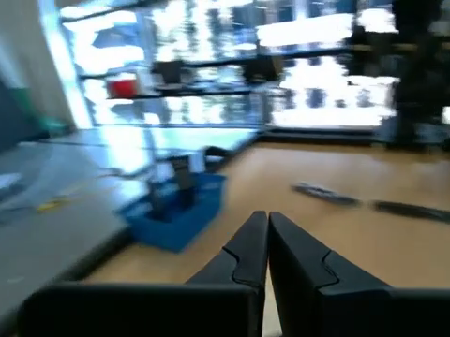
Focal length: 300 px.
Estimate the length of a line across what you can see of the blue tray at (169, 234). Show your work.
Real size ≈ 16.0 cm
Edges: (135, 239), (224, 184)
Size in the image = √((224 − 135)² + (239 − 184)²) = 105 px
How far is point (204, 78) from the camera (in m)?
2.532
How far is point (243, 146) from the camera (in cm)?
78.3
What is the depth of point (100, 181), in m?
2.938
